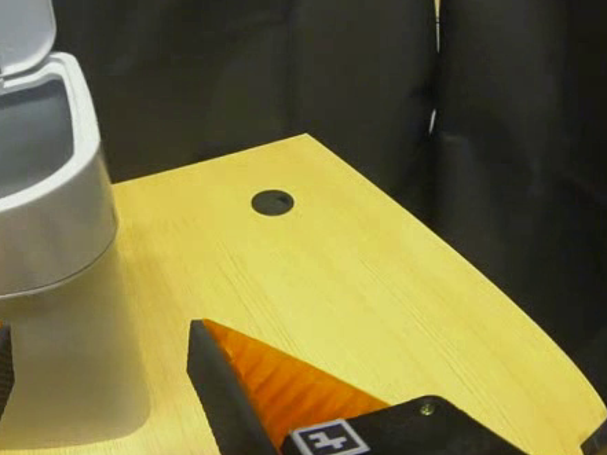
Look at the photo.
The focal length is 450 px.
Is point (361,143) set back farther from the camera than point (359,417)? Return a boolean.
True

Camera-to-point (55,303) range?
0.150 m.

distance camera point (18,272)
0.129 m.

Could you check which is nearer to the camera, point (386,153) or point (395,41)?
Point (395,41).

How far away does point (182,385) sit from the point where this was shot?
0.343 m.

